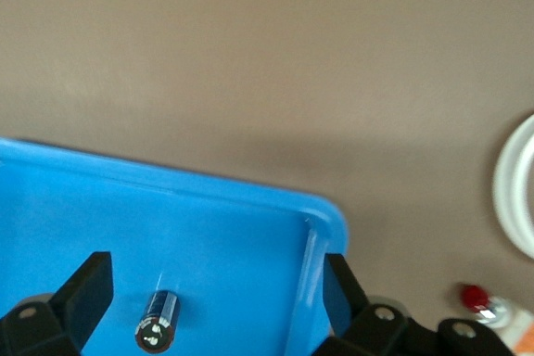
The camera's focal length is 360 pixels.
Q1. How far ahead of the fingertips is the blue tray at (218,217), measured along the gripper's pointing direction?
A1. 0.158 metres.

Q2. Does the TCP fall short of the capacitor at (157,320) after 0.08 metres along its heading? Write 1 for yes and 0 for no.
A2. 1

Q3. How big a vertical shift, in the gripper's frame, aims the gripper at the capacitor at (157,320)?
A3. 0.089 metres down.

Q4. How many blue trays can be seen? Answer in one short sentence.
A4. There is one blue tray.

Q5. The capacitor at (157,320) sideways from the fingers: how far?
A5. 0.054 metres to the left.

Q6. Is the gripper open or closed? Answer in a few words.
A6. It is open.

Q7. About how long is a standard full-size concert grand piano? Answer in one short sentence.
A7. A concert grand piano is about 2.7 metres long.

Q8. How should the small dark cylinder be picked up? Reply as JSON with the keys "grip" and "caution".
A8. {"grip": "close the fingers gently on opposite sides of its curved body", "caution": "it may roll, so line up with it before closing and don't squeeze hard"}

